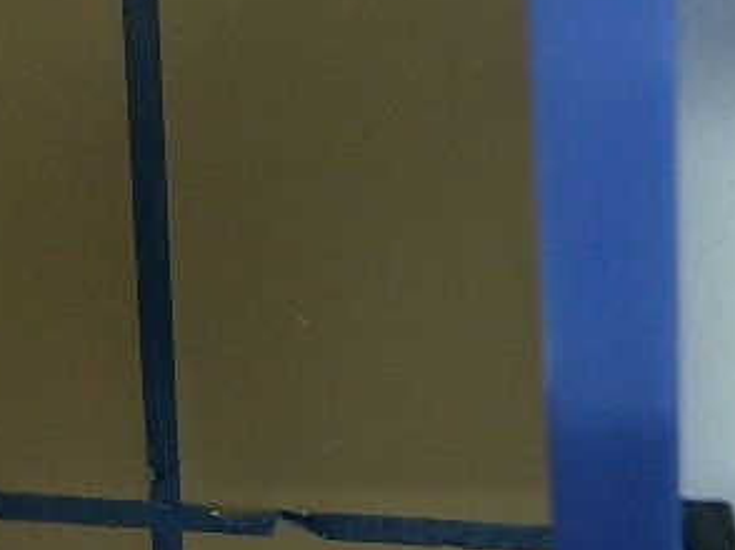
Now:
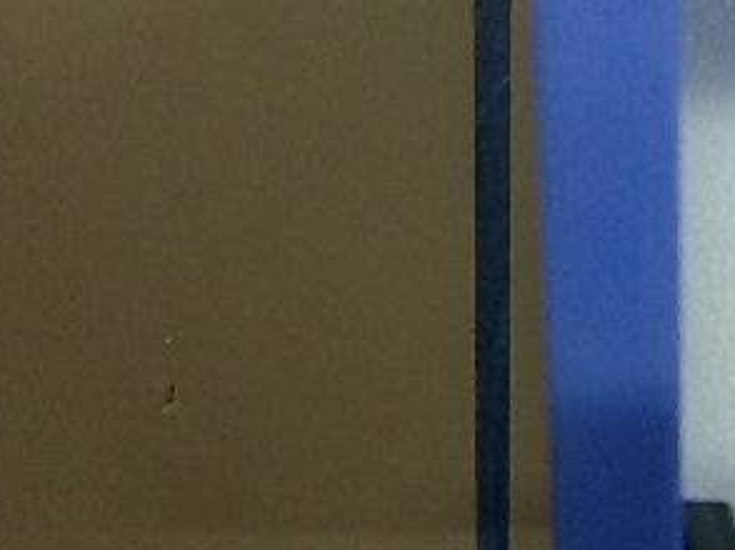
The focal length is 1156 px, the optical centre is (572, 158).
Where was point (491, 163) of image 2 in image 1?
[141, 34]
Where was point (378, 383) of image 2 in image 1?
[41, 254]
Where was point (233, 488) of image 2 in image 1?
out of view
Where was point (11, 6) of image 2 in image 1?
out of view
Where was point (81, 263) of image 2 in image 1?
out of view
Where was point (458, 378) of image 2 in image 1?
[120, 253]
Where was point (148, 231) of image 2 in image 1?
out of view
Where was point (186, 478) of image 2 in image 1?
out of view
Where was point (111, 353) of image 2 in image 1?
out of view
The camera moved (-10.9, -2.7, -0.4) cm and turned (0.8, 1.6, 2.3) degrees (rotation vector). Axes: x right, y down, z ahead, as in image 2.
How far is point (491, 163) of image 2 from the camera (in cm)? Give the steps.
Same point in image 1: (141, 34)
Lens distortion: small
Corrected for the turn = (141, 34) rotated by (-0.8, -1.6, -2.3) degrees = (100, 67)
Disparity in x = 100 - 491 = -391 px
Pixels from centre = 100 - 572 = -472 px
Depth = (focal length * move right - pixels from centre * move ahead) / disparity = (1156 * (-10.9) - (-472) * (-0.4)) / (-391) = (-12600.4 - 188.8) / (-391) = -12789.2 / (-391) = 32.7 cm
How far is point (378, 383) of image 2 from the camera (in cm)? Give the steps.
Same point in image 1: (41, 254)
Lens distortion: small
Corrected for the turn = (41, 254) rotated by (-0.8, -1.6, -2.3) degrees = (5, 294)
Disparity in x = 5 - 378 = -373 px
Pixels from centre = 5 - 572 = -567 px
Depth = (focal length * move right - pixels from centre * move ahead) / disparity = (1156 * (-10.9) - (-567) * (-0.4)) / (-373) = (-12600.4 - 226.8) / (-373) = -12827.2 / (-373) = 34.4 cm
